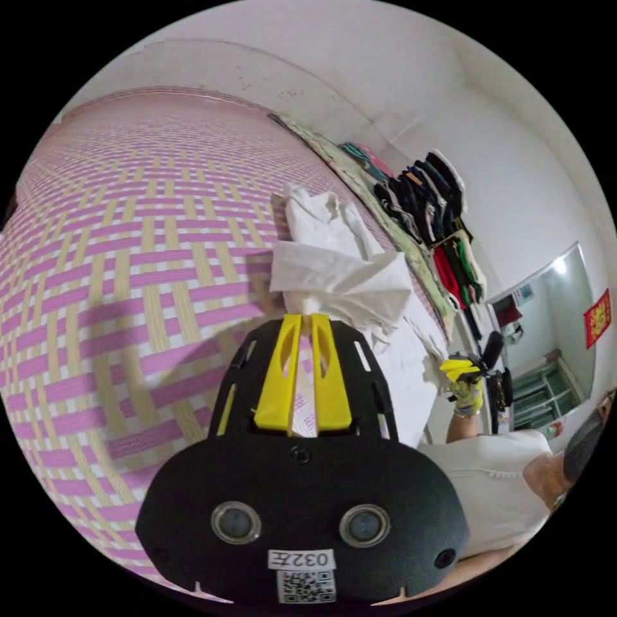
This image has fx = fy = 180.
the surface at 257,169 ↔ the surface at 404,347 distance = 0.622 metres
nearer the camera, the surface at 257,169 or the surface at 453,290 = the surface at 257,169
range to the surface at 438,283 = 0.825 metres
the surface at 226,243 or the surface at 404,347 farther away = the surface at 404,347
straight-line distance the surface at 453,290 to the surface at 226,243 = 1.032 metres
